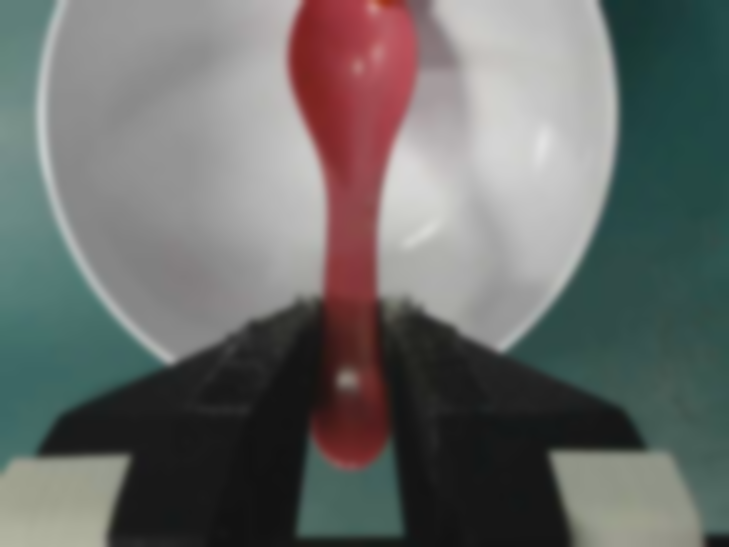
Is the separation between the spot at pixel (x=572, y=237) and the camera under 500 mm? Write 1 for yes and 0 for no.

1

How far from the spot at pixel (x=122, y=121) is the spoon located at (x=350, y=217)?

89 mm

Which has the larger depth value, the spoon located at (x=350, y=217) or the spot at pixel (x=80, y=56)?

the spot at pixel (x=80, y=56)

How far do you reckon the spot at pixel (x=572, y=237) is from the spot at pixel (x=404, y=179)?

63 mm

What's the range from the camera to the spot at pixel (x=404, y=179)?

234 mm

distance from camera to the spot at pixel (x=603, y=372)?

252 mm

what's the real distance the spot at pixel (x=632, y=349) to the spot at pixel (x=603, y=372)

12 mm

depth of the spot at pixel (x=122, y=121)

210 mm

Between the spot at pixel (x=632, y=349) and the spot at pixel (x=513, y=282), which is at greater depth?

the spot at pixel (x=632, y=349)

